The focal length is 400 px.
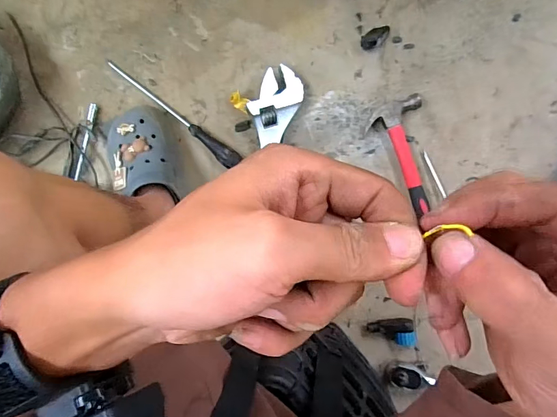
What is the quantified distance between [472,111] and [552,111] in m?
0.116

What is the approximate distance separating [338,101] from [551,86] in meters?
0.318

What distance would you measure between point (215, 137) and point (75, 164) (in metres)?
0.244

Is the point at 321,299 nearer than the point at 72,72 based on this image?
Yes

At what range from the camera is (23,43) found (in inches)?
25.92

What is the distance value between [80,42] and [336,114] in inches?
18.08

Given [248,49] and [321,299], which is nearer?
[321,299]

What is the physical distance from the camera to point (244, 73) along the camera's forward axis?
660 mm

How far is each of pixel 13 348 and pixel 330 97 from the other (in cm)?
59.0

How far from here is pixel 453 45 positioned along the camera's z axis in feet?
2.142

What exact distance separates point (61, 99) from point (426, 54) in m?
0.614

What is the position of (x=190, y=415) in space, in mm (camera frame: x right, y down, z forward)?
(-75, 174, 326)

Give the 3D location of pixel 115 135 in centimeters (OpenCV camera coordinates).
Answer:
(-25.9, -11.6, 61.0)

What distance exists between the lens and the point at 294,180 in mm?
146

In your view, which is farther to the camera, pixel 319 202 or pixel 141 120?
pixel 141 120

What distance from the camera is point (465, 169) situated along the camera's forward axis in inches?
25.65

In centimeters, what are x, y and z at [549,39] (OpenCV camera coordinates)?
(41.6, -26.2, 64.6)

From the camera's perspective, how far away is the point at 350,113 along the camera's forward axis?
65.4cm

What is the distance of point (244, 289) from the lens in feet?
0.402

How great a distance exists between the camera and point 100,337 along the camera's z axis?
154 mm

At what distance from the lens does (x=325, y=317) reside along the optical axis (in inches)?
5.81
